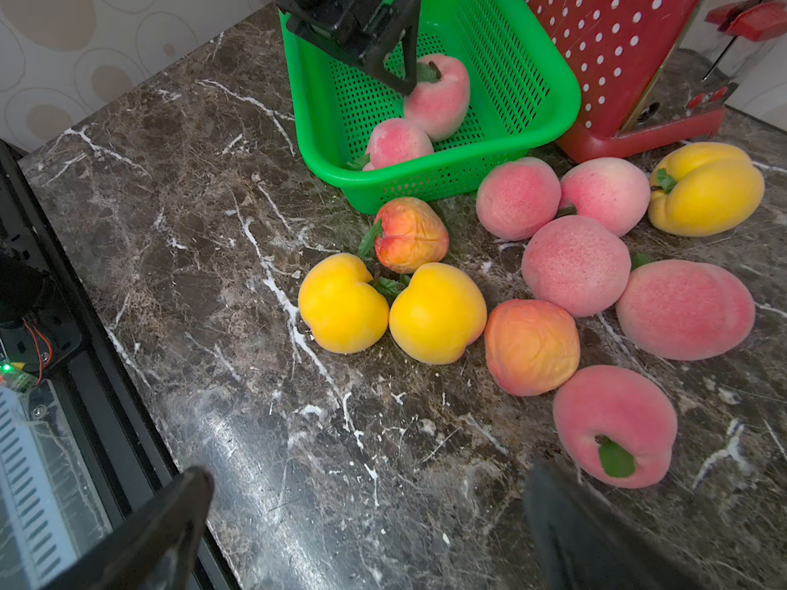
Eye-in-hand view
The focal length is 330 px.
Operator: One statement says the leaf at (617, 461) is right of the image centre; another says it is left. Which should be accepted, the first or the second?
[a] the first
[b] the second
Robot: [a] the first
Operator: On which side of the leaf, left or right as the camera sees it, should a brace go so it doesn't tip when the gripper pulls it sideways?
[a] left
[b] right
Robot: [a] left
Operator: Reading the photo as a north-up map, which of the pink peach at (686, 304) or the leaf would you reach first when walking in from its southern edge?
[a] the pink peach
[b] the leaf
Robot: [b] the leaf
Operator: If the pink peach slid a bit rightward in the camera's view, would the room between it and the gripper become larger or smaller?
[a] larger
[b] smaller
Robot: [a] larger
